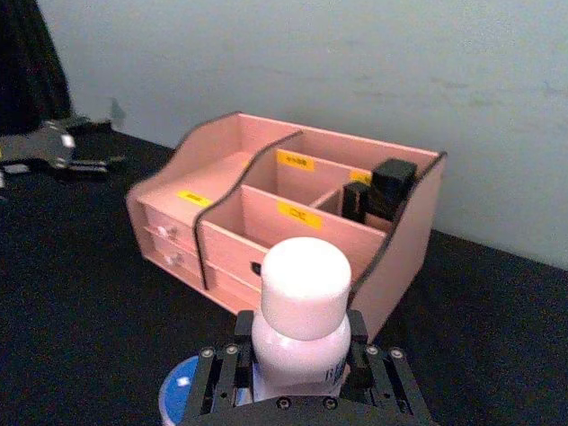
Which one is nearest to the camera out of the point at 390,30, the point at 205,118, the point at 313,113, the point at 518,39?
the point at 518,39

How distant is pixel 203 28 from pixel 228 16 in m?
0.063

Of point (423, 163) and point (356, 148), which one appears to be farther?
point (356, 148)

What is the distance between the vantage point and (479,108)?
0.390m

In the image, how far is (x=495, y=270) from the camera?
15.72 inches

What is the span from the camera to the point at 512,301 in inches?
14.16

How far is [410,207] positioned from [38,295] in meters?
0.395

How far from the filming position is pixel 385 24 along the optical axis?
0.409 m

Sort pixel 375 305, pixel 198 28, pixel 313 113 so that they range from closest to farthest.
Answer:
pixel 375 305 < pixel 313 113 < pixel 198 28

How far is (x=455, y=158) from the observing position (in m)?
0.430

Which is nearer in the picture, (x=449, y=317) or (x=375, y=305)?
(x=375, y=305)

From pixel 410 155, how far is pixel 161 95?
0.554m

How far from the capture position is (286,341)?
13.3 centimetres

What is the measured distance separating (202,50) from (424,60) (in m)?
0.371

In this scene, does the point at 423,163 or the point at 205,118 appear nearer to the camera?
the point at 423,163

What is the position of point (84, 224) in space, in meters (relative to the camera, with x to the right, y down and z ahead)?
(-0.287, 0.016, 0.505)

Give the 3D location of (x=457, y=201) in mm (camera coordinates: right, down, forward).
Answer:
(221, -14, 452)

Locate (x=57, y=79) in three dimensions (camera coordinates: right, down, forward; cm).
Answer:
(-58.9, -34.7, 90.7)

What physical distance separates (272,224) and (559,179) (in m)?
0.310

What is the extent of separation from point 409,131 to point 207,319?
0.330 metres

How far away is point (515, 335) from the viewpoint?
32.5 centimetres

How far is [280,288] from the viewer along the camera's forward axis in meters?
0.125

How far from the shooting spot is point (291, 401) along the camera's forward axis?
0.102 m
